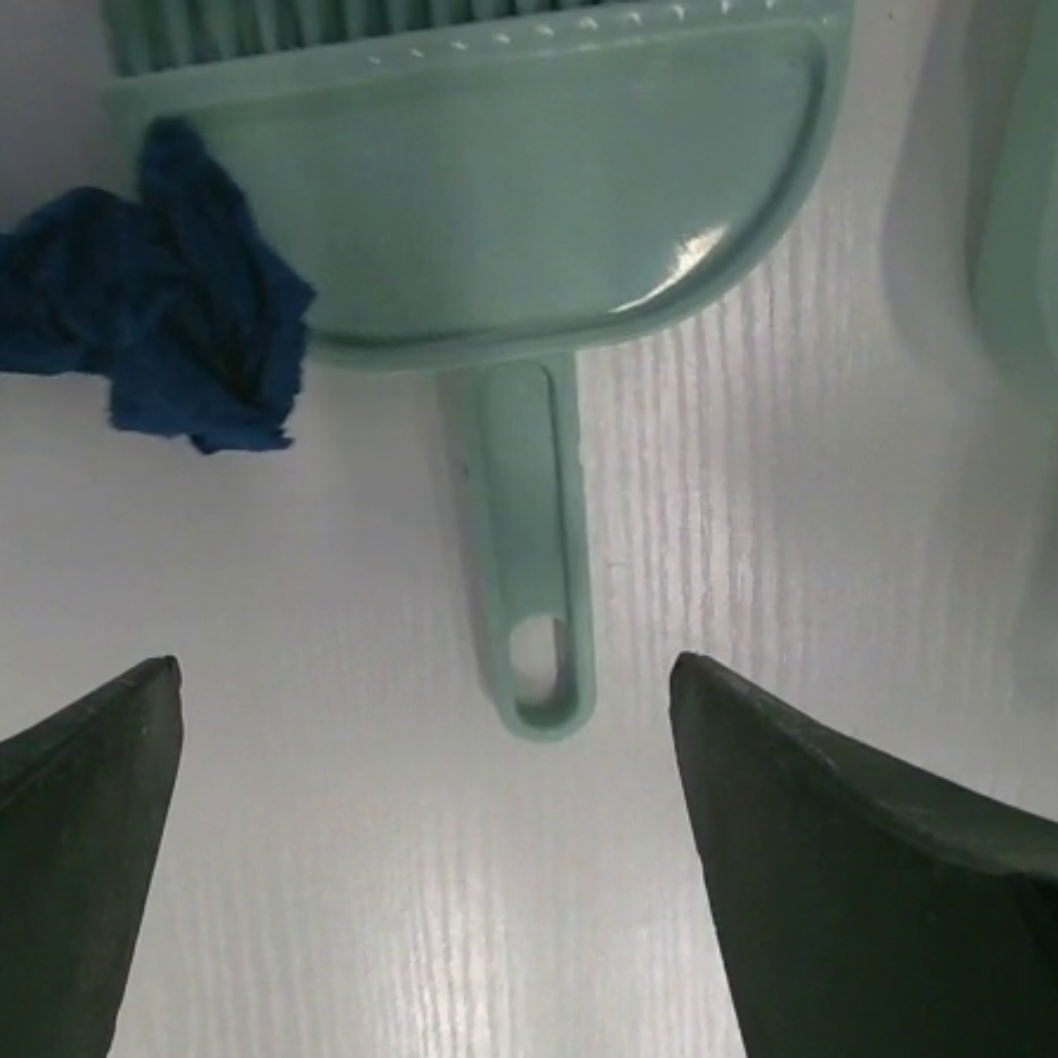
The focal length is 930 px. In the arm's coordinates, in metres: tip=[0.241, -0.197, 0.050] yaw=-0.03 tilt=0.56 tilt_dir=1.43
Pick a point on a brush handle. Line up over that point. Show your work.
Brush handle: at (514, 415)
Where the gripper would land: (414, 599)
Error right in the picture ≈ 0.020 m
Error up in the picture ≈ 0.038 m
Picture right, in the arm's axes = (cos(yaw), sin(yaw)) = (cos(-0.03), sin(-0.03)) = (1.000, -0.030)
Picture up, in the arm's axes = (-sin(yaw), cos(yaw)) = (0.030, 1.000)
Move = error right · picture right + error up · picture up = 0.020 · (1.000, -0.030) + 0.038 · (0.030, 1.000) = (0.021, 0.037) m
Goal = tip + move = (0.241, -0.197) + (0.021, 0.037) = (0.262, -0.160) m
Length of the move = √(0.021² + 0.037²) = 0.043 m
Already lined up (within 0.02 m)? 0.043 ≥ 0.02, so no
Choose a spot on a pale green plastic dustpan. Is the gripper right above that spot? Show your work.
Pale green plastic dustpan: at (505, 195)
Where the gripper would land: (414, 599)
Error right in the picture ≈ 0.017 m
Error up in the picture ≈ 0.077 m
Picture right, in the arm's axes = (cos(yaw), sin(yaw)) = (cos(-0.03), sin(-0.03)) = (1.000, -0.030)
Picture up, in the arm's axes = (-sin(yaw), cos(yaw)) = (0.030, 1.000)
Move = error right · picture right + error up · picture up = 0.017 · (1.000, -0.030) + 0.077 · (0.030, 1.000) = (0.019, 0.076) m
Goal = tip + move = (0.241, -0.197) + (0.019, 0.076) = (0.260, -0.121) m
Length of the move = √(0.019² + 0.076²) = 0.078 m
Lined up (within 0.02 m)? 0.078 ≥ 0.02, so no
